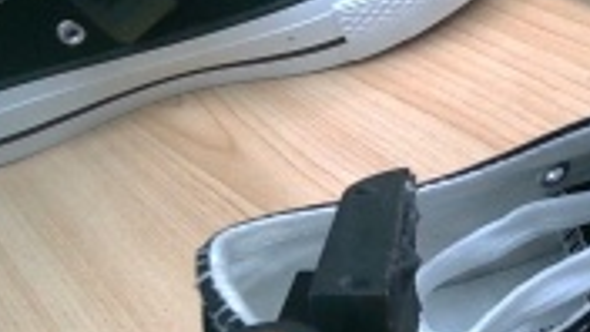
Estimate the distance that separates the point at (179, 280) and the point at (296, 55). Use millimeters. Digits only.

100

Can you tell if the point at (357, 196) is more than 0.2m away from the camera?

No.

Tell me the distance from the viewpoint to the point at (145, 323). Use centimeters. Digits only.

22.7

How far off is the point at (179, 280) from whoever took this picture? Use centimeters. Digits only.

23.5

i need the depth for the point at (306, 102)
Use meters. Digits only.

0.282

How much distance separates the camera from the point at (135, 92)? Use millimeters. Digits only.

296

